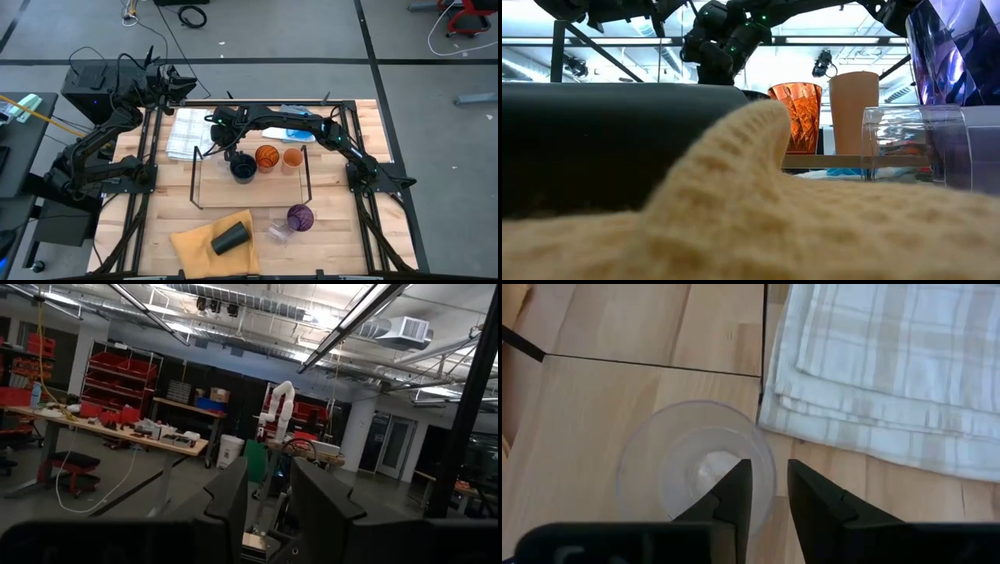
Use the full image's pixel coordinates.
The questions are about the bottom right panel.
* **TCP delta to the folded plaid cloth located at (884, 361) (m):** right 0.117, up 0.029, forward 0.148
